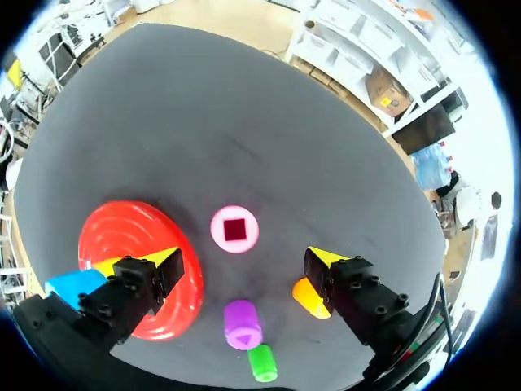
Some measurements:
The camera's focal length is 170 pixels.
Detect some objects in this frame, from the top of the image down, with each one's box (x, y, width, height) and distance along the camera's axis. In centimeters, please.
- white shelf: [294, 46, 100, 81]; 98.2 cm
- white plastic bin: [332, 52, 42, 35]; 88.4 cm
- cardboard box: [291, 57, 23, 18]; 109.9 cm
- cardboard box: [310, 68, 22, 18]; 108.7 cm
- cardboard box: [329, 80, 19, 18]; 107.7 cm
- red plate: [78, 201, 126, 139]; 13.6 cm
- orange cup: [292, 278, 39, 41]; 15.2 cm
- purple cylinder: [224, 300, 38, 50]; 10.9 cm

